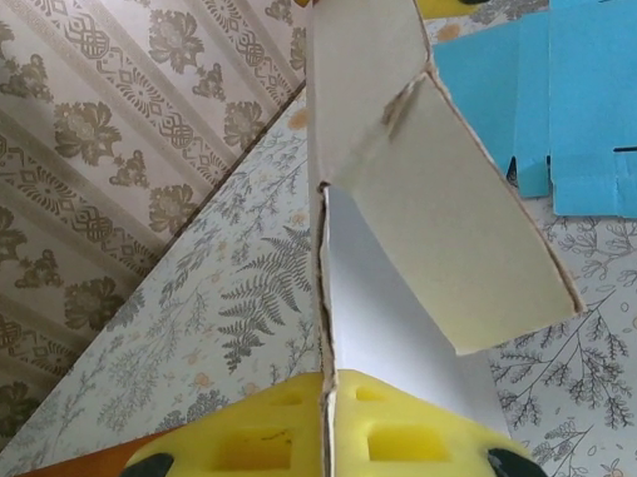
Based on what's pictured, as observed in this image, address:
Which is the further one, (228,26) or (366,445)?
(228,26)

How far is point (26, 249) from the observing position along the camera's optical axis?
0.50 meters

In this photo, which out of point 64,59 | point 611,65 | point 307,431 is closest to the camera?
point 307,431

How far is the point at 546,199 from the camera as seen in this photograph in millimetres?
389

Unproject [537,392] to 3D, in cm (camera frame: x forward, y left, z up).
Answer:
(31.6, -14.1, -9.9)

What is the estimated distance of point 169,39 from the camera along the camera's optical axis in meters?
0.53

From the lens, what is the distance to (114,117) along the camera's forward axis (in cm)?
51.6

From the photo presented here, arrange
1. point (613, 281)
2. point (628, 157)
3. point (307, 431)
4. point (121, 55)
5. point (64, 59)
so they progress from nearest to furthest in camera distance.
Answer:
point (307, 431)
point (613, 281)
point (628, 157)
point (64, 59)
point (121, 55)

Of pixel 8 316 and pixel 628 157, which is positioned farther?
pixel 8 316

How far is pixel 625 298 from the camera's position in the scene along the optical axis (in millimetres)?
321

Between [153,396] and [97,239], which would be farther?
[97,239]

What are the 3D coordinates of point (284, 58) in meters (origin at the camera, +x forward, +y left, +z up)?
(0.639, 0.046, 0.240)

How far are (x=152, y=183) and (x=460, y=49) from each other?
37.9cm

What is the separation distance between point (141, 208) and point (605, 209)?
46.9 centimetres

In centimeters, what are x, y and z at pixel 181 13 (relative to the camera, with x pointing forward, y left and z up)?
(53.0, 15.2, 25.0)

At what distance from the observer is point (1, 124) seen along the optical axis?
450 millimetres

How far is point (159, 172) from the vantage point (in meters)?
0.57

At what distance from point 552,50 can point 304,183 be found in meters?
0.28

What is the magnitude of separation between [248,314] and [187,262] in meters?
0.13

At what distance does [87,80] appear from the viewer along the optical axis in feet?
1.60

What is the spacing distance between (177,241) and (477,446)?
1.840ft

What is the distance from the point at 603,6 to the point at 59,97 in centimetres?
53.8

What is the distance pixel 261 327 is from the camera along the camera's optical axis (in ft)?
1.49
